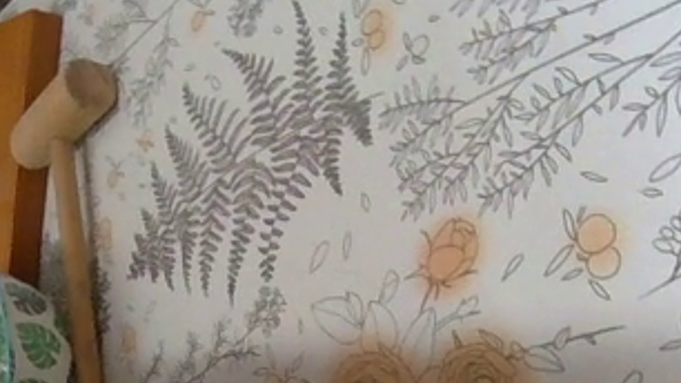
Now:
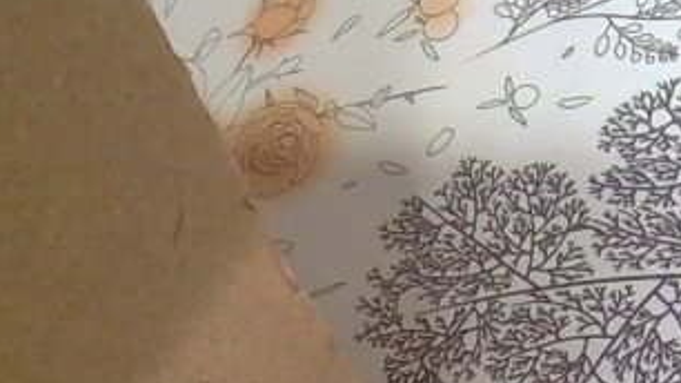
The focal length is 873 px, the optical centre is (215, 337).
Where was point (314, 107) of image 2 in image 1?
[502, 349]
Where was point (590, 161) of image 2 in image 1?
out of view
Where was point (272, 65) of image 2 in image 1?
[452, 307]
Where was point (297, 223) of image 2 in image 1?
out of view
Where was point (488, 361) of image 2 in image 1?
out of view
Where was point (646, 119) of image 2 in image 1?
out of view
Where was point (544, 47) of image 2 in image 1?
out of view
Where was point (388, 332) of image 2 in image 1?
out of view
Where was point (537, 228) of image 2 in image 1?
out of view
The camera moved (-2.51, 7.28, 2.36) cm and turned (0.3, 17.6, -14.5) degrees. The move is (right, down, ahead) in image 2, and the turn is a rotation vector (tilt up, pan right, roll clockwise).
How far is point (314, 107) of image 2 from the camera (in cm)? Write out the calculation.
Same point in image 1: (502, 349)
Lens distortion: small
With the camera's turn undone = (502, 349) rotated by (-0.3, -17.6, 14.5) degrees = (215, 388)
Disparity in y = 388 - 107 = 281 px
Pixels from centre = 388 - 337 = 51 px
Depth = (focal length · move down - pixels from centre · move ahead) / disparity = (873 · 7.28 - 51 · 2.36) / 281 = (6355.44 - 120.36) / 281 = 6235.08 / 281 = 22.2 cm
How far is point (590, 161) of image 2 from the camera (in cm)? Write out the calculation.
Same point in image 1: out of view, so can't triangulate
Estimated depth ≈ 17.7 cm
